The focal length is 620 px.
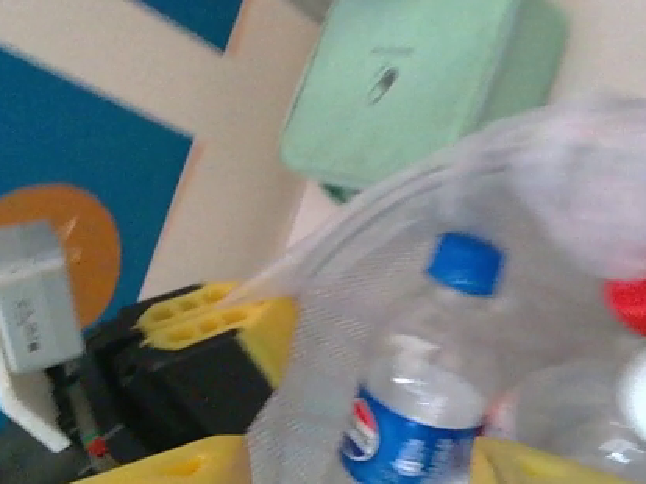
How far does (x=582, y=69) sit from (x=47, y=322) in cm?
48.7

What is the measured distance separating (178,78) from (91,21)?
110mm

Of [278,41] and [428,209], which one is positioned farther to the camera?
[278,41]

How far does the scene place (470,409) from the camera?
0.248 m

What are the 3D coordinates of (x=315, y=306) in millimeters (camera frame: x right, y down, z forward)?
(-3, 29, 277)

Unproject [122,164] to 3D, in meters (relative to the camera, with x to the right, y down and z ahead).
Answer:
(-0.222, -0.086, 0.690)

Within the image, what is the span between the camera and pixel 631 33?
50.4 cm

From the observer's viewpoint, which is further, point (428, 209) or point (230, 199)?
point (230, 199)

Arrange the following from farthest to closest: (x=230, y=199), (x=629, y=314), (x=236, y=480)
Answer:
(x=230, y=199)
(x=629, y=314)
(x=236, y=480)

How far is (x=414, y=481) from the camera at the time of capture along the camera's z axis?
253mm

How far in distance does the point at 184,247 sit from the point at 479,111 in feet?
1.329

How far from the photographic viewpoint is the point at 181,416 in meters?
0.245

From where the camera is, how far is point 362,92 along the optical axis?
60.4cm

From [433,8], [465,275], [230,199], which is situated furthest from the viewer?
[230,199]

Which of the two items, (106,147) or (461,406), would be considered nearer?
(461,406)

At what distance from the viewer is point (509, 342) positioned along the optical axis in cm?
25.5

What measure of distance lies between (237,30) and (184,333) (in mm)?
591

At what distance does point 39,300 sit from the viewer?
0.204 m

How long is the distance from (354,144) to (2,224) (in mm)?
358

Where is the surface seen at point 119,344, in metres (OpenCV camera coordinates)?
(-0.083, 0.042, 0.255)

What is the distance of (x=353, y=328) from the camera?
0.282m

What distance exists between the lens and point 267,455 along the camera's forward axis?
29.5cm

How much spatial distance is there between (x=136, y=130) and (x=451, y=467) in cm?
56.1
